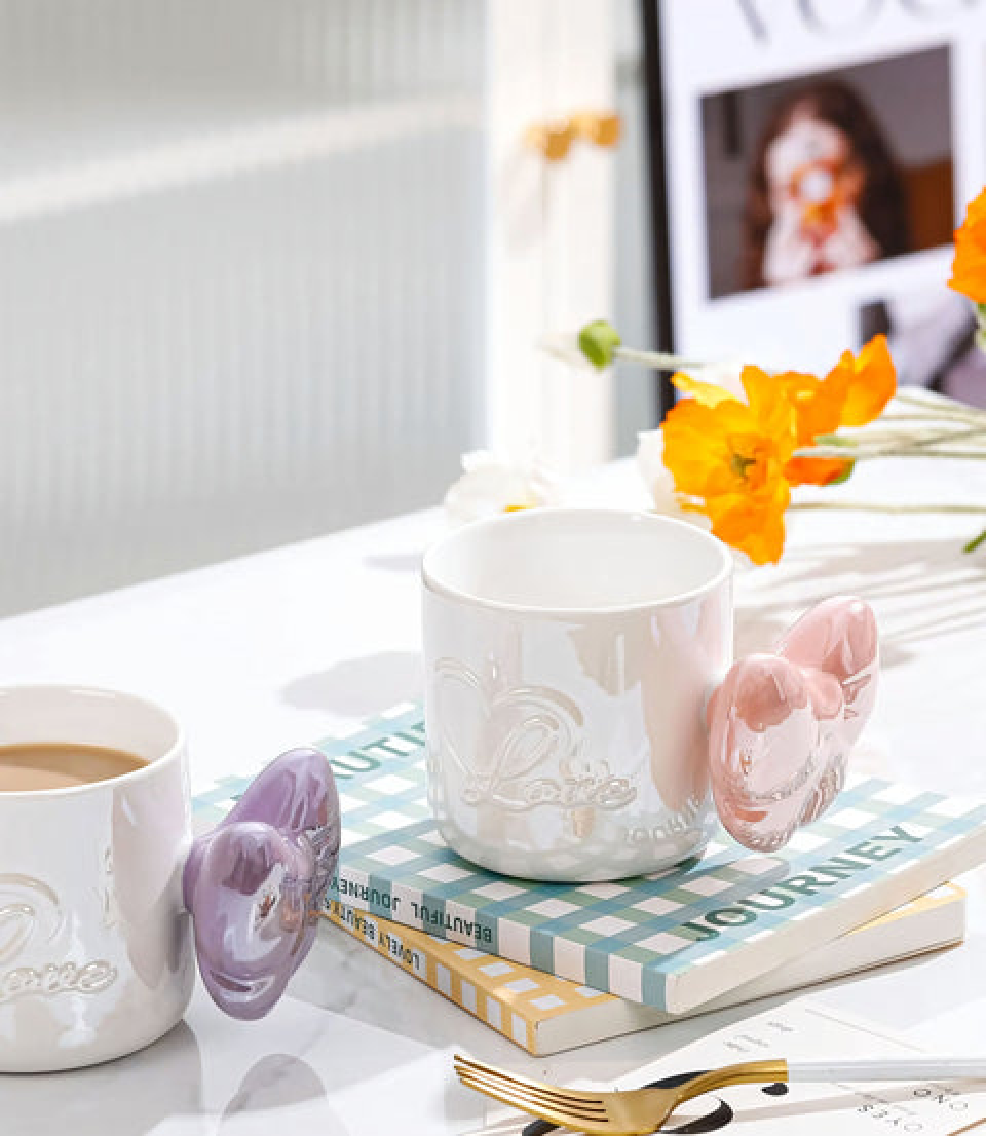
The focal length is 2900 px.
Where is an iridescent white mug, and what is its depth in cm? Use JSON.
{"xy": [621, 697], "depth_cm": 76.2}
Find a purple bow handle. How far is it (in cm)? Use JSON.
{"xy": [263, 882], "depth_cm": 72.1}
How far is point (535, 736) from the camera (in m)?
0.764
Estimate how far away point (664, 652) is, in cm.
76.5
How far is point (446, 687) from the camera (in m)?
0.778
